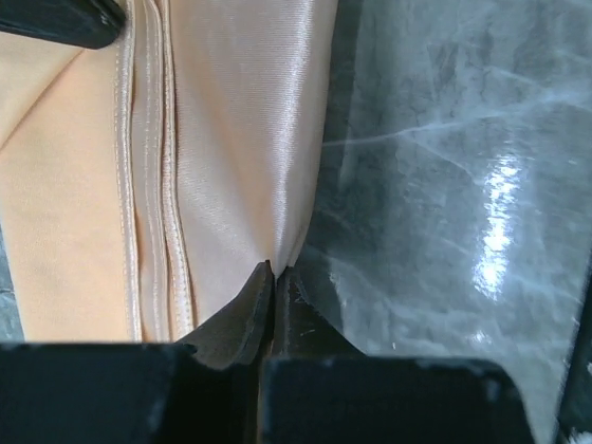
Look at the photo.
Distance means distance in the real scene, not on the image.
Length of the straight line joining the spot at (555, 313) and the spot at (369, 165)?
8.7 cm
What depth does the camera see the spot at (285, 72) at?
14.1 cm
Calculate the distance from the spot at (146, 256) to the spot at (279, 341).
11.6 cm
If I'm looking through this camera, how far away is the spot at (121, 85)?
16.0 cm
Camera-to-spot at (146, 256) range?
18.0 cm
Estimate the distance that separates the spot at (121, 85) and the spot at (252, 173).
6.3 cm
